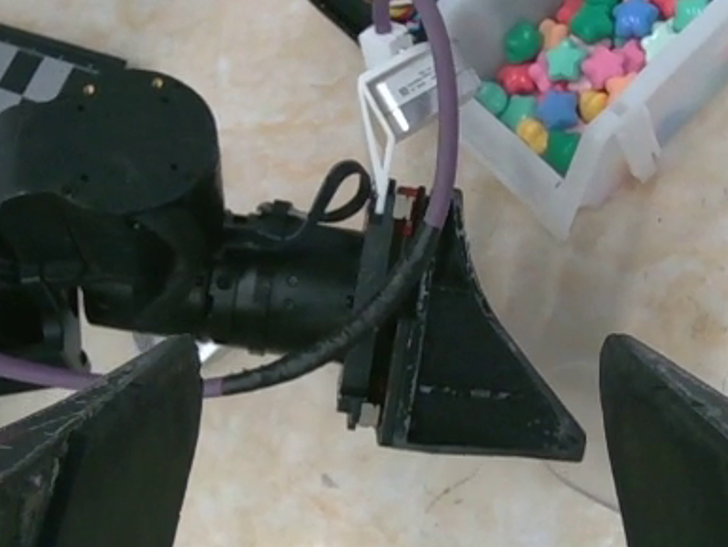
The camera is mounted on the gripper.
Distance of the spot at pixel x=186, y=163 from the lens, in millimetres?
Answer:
261 millimetres
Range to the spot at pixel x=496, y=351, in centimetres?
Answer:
32 centimetres
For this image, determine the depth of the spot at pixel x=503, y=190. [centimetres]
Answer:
45 centimetres
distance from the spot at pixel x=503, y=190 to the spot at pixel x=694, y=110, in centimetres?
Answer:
11 centimetres
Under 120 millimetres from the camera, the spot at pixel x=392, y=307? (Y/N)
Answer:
N
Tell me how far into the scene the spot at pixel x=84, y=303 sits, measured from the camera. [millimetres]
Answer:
321 millimetres
